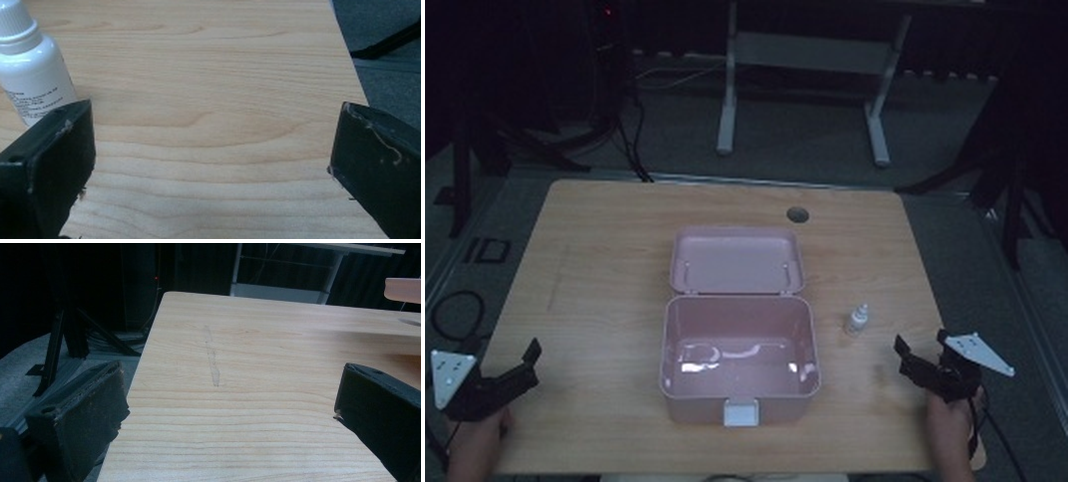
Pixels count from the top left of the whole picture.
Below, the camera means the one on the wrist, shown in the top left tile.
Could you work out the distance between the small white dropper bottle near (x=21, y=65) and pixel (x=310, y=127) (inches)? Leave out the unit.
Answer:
5.9
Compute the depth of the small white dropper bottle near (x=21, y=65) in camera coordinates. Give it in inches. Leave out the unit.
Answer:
5.0
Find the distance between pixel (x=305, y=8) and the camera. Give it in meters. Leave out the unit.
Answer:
0.267
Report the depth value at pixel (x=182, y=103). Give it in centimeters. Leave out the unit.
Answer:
18.2
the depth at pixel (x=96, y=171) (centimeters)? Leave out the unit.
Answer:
14.7
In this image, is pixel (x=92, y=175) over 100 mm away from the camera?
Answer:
Yes.
